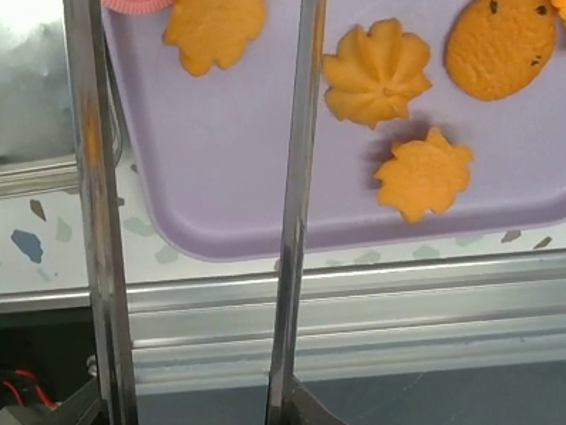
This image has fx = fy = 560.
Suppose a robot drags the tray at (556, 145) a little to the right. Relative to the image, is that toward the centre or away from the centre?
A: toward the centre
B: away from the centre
B: away from the centre
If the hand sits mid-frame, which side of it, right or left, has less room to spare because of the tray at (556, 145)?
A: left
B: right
B: right
